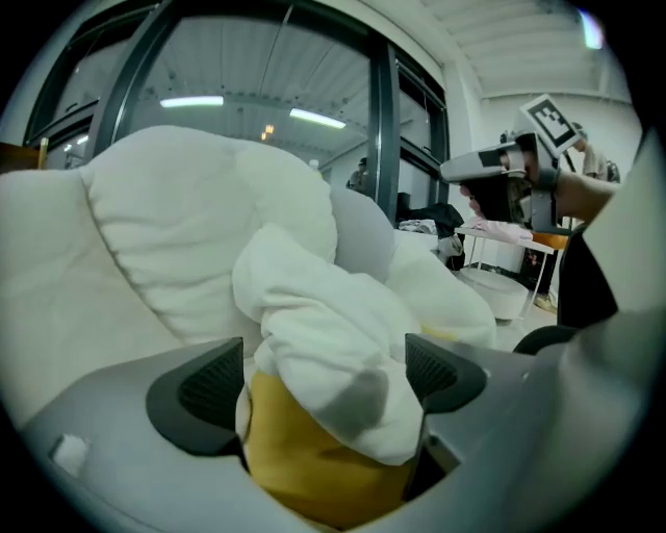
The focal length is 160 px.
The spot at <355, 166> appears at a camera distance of 4.1 m.
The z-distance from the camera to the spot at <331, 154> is 4.8 m.
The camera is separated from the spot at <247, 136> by 3.4 m.
